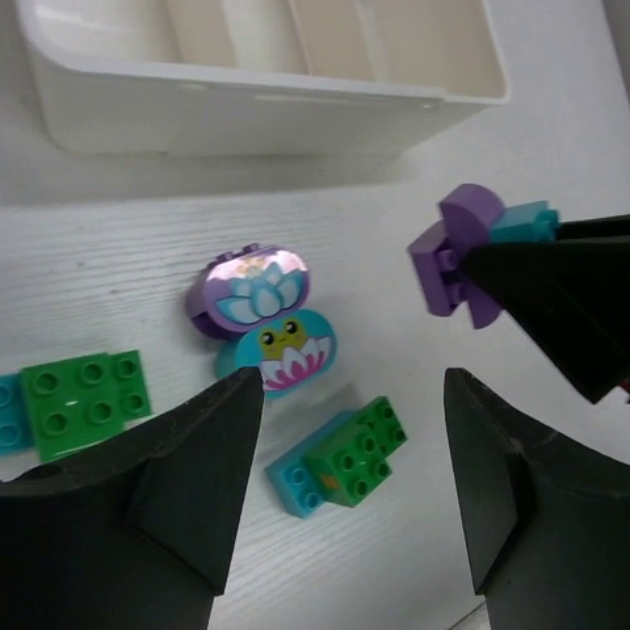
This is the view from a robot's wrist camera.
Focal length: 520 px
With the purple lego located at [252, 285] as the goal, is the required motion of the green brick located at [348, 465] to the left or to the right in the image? left
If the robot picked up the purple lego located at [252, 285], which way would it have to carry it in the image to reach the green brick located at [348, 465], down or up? down
